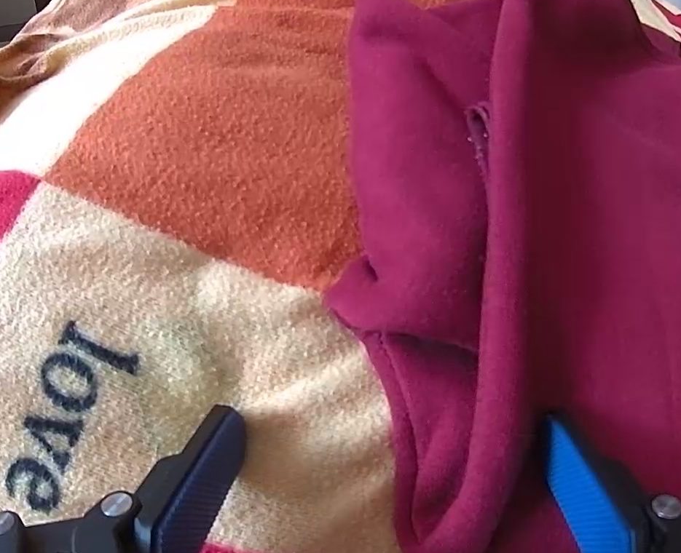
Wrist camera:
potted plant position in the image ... Can't see any potted plant.
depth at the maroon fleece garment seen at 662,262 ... 0.120 m.
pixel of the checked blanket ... 205,145
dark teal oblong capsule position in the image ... Dark teal oblong capsule not visible.
